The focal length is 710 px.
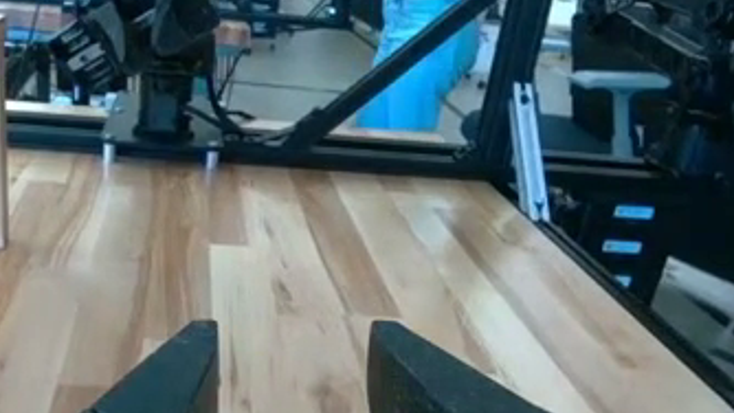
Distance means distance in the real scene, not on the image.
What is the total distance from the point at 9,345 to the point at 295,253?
24.2cm

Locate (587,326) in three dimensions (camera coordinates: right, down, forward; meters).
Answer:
(0.155, 0.087, 0.543)

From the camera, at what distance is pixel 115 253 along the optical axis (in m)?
0.517

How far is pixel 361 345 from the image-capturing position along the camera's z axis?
1.509 ft

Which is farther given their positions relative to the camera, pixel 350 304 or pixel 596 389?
pixel 350 304

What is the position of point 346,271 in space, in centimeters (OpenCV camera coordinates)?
(-1.8, 5.1, 56.1)

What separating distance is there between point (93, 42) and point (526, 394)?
42.0 cm

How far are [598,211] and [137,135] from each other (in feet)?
1.748

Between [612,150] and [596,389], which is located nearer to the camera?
[596,389]

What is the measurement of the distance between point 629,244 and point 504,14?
32.1cm

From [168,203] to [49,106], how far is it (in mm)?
274

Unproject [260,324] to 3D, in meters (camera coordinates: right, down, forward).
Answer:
(-0.071, 0.077, 0.463)

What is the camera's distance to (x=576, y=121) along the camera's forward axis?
2.434m

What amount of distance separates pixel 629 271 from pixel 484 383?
88.7 cm

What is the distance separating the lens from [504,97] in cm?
80.6

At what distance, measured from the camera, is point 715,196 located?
2.914 feet

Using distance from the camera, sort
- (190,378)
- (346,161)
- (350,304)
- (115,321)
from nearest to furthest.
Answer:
(190,378), (115,321), (350,304), (346,161)

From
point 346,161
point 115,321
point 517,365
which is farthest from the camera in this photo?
point 346,161

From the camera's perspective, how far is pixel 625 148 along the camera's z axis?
2.190 m

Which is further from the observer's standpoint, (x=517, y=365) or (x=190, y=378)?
(x=517, y=365)

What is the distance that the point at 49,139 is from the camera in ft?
2.335

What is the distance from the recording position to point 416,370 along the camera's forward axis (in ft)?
0.292

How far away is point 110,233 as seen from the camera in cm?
54.8
